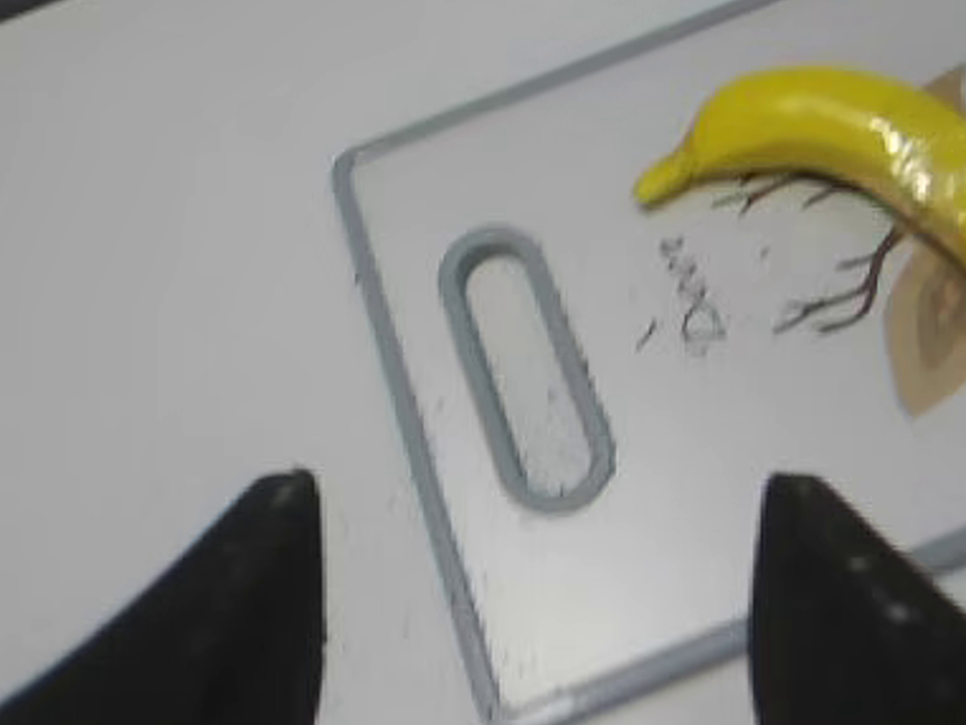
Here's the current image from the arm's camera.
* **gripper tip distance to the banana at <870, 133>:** 33 centimeters.
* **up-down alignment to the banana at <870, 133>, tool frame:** 4 centimeters down.
